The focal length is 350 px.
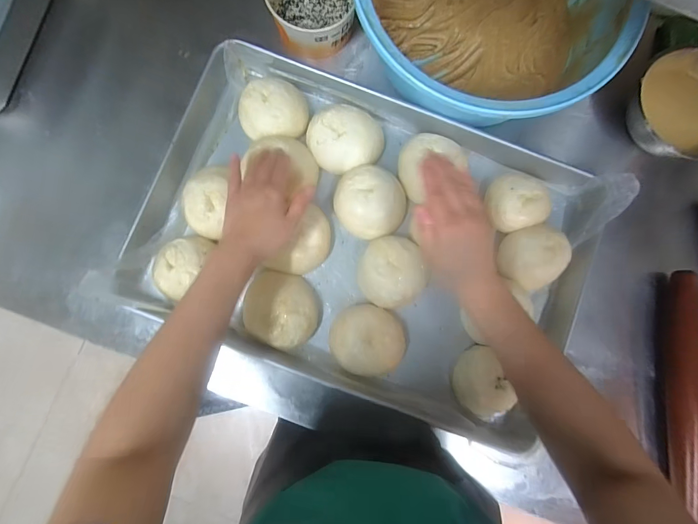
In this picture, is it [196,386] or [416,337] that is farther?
[416,337]

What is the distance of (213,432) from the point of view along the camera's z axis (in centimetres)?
137.4

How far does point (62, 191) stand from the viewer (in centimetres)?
71.5

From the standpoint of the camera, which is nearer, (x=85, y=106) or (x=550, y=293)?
(x=550, y=293)

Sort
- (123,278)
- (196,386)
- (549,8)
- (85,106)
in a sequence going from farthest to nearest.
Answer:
1. (85,106)
2. (549,8)
3. (123,278)
4. (196,386)

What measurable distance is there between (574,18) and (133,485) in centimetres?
76.5

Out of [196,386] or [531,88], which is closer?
[196,386]

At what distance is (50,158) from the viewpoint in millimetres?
654

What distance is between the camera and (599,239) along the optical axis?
481 mm

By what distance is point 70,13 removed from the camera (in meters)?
0.563

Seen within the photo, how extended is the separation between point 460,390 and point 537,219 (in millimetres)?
263

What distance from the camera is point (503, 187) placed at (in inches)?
19.53

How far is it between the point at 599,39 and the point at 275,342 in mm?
605

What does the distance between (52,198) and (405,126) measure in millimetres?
702

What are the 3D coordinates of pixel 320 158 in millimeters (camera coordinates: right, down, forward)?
(-41, -150, 510)

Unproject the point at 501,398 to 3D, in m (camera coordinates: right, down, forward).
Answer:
(0.200, 0.178, 0.455)

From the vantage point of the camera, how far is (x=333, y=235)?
521mm

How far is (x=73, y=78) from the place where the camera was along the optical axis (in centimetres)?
59.1

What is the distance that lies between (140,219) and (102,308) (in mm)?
142

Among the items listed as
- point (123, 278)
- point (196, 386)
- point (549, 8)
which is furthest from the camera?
point (549, 8)

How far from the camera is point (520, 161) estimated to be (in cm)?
58.0

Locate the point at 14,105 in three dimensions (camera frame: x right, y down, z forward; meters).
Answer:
(-0.506, -0.238, 0.548)

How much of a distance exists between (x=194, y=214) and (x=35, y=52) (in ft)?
1.228
